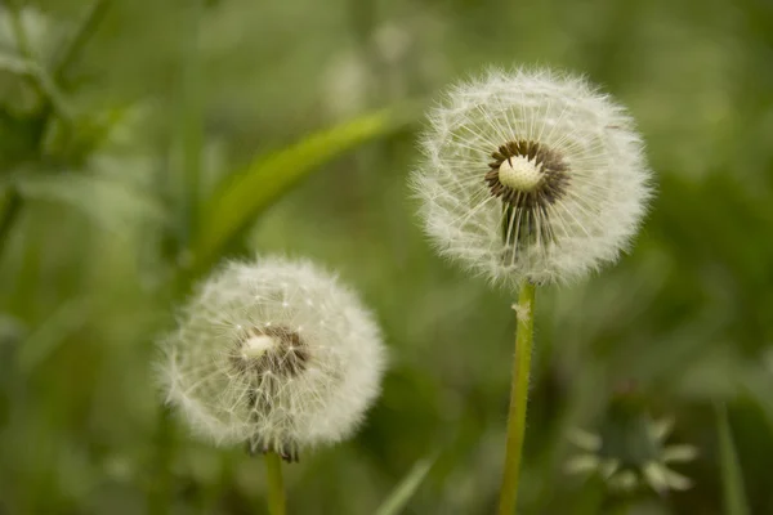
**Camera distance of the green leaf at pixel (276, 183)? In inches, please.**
14.5 in

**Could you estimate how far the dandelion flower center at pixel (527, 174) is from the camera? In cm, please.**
28.6 cm

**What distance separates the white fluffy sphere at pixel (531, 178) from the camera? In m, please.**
0.286 m

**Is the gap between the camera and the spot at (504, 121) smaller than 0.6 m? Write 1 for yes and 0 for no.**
1

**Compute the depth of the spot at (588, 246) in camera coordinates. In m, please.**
0.295 m

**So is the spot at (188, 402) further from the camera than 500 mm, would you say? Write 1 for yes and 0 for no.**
0

